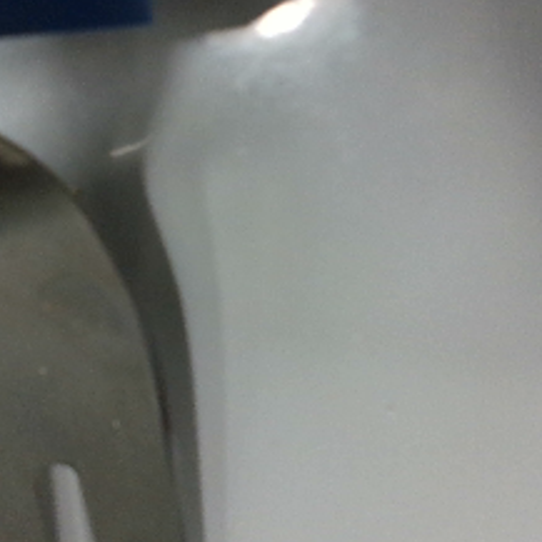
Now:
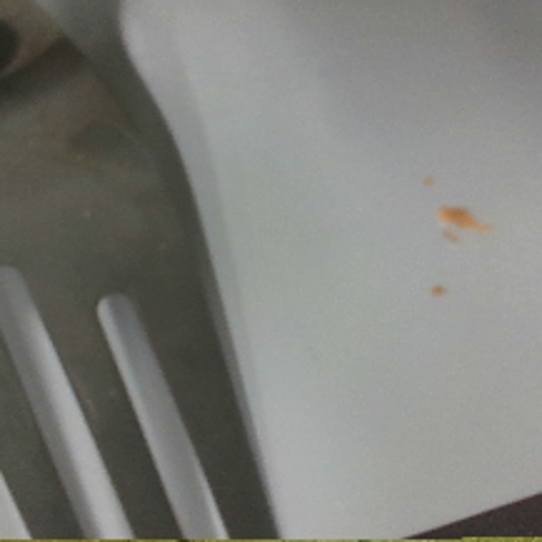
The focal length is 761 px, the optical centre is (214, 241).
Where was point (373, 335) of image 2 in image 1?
out of view
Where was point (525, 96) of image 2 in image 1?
out of view
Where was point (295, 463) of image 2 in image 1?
out of view
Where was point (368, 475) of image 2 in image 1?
out of view
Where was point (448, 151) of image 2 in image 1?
out of view
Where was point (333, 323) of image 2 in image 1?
out of view
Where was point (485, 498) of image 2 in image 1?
out of view
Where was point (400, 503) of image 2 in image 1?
out of view
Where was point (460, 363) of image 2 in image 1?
out of view
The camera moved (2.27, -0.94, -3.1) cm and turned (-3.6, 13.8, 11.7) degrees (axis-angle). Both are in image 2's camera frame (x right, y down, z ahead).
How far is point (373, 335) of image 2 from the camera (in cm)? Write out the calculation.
Same point in image 1: out of view, so can't triangulate
Depth by eye: about 9.5 cm
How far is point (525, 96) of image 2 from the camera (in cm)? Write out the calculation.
Same point in image 1: out of view, so can't triangulate
Depth by eye: about 8.4 cm
